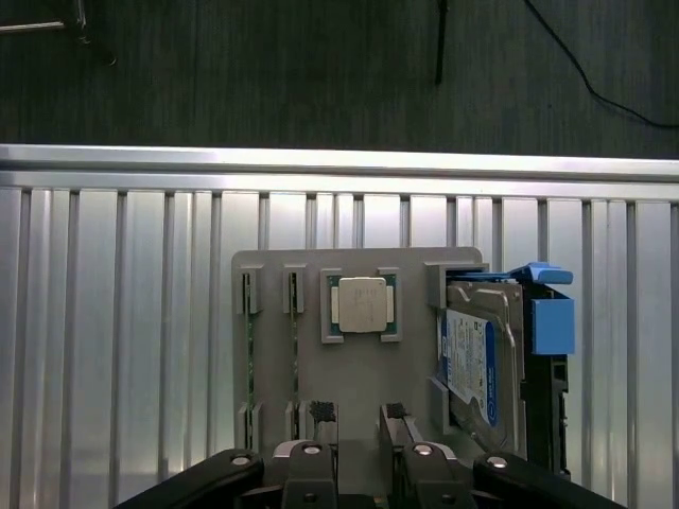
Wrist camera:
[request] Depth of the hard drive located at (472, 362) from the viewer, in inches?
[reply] It's about 10.3 in away.
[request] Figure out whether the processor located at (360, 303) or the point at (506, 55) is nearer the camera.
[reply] The processor located at (360, 303), it seems.
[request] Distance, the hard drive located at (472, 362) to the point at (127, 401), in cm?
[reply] Approximately 27.8 cm.
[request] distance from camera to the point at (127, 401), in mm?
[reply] 345 mm from the camera.
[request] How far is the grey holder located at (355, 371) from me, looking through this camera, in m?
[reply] About 0.341 m.
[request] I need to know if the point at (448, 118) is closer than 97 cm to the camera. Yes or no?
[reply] no
